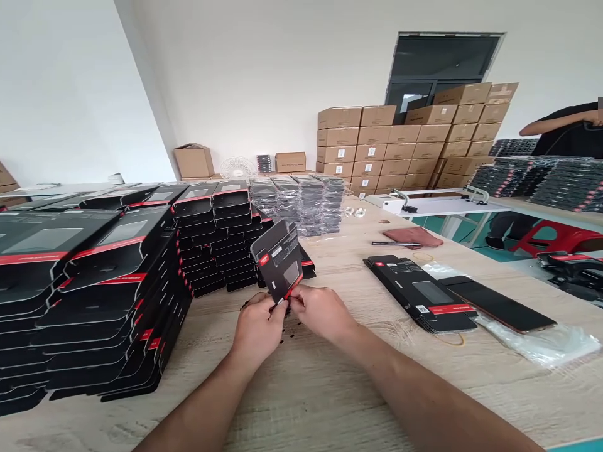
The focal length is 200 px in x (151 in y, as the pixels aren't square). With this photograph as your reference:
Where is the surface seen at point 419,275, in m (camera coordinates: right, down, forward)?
(0.274, 0.155, 0.518)

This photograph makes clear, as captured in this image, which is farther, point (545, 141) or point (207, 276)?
point (545, 141)

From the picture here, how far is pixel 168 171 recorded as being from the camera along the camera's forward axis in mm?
1943

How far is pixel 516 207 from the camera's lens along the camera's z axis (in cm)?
123.0

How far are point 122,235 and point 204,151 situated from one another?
2202 mm

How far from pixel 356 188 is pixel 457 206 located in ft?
4.691

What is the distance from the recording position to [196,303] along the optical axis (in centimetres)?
43.8

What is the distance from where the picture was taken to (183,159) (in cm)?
196.3

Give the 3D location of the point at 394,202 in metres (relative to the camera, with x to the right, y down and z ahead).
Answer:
(0.480, -0.168, 1.123)

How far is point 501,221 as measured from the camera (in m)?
2.147

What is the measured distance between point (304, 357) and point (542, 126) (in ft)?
7.732

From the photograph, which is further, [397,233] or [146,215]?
[397,233]

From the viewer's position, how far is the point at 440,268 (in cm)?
57.0

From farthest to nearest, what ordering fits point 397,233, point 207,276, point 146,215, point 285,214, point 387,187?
point 387,187 > point 397,233 > point 285,214 > point 207,276 > point 146,215

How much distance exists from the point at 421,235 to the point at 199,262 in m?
0.739

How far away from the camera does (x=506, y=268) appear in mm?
632

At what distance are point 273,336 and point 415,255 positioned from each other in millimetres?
530

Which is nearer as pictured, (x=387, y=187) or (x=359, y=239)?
(x=359, y=239)

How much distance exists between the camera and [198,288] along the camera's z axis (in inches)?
17.95

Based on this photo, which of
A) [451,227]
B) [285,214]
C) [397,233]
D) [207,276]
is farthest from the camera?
[451,227]

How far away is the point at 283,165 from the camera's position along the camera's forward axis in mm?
2303

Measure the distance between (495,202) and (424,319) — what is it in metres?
1.325

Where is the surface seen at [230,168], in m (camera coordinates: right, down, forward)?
(-0.591, -0.628, 1.575)
